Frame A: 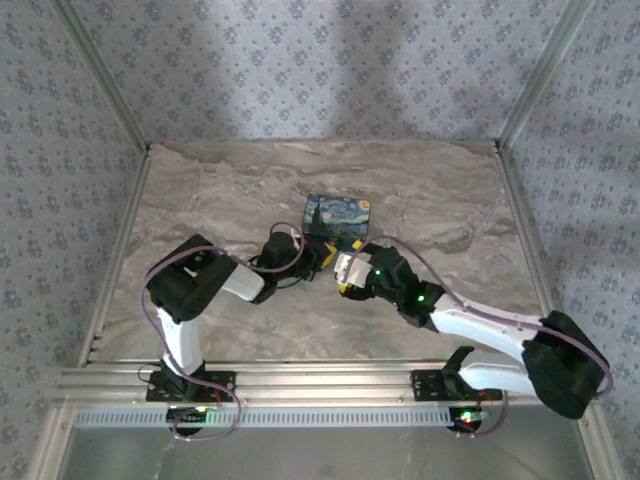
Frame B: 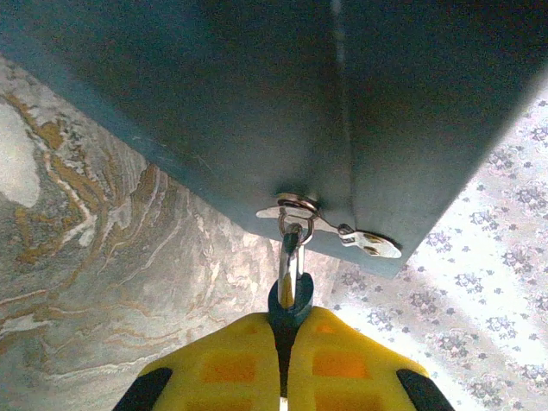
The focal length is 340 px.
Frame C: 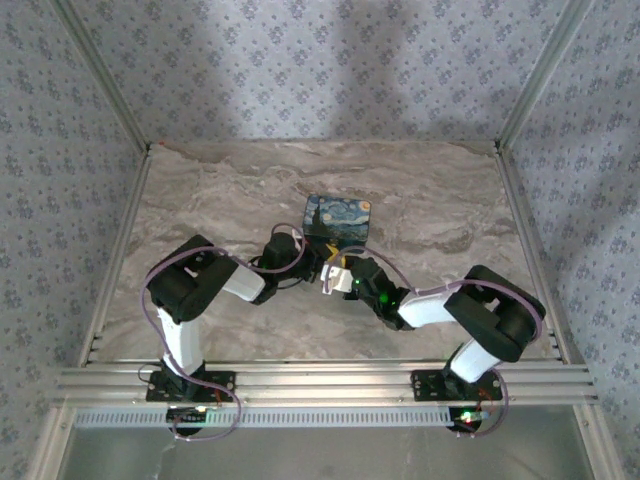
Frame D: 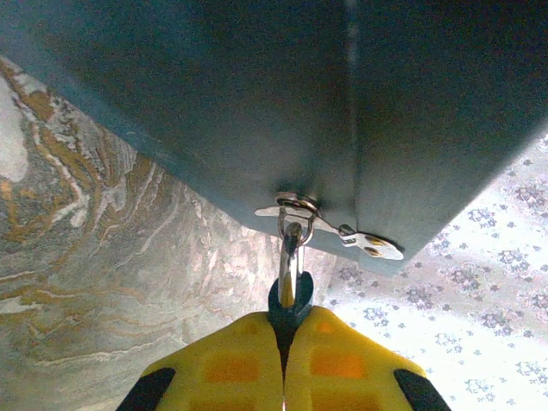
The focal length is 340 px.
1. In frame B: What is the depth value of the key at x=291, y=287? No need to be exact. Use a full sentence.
The camera is separated from the key at x=291, y=287 by 3 inches.
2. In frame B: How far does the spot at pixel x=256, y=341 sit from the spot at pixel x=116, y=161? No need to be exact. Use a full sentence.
The distance separating the spot at pixel x=116, y=161 and the spot at pixel x=256, y=341 is roughly 2 inches.
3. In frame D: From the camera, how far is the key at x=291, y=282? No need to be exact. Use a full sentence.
The photo places the key at x=291, y=282 at a depth of 3 inches.
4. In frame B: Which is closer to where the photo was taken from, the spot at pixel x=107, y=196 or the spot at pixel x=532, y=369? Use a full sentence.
Between the spot at pixel x=107, y=196 and the spot at pixel x=532, y=369, the lens is nearest to the spot at pixel x=107, y=196.
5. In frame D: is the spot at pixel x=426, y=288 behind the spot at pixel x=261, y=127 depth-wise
Yes.
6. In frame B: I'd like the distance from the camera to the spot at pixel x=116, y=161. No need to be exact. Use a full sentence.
Along the camera's viewing axis, the spot at pixel x=116, y=161 is 3 inches out.
